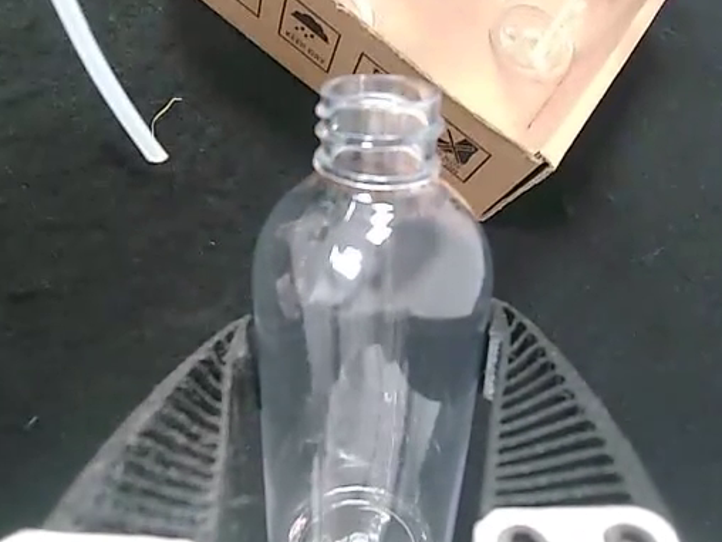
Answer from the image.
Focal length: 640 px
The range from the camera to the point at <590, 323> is 0.246 m.
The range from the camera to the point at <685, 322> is 0.257 m.
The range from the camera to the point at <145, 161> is 0.220 m.
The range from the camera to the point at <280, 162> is 0.233 m.
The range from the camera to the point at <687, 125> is 0.289 m.
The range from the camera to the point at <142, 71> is 0.228 m.
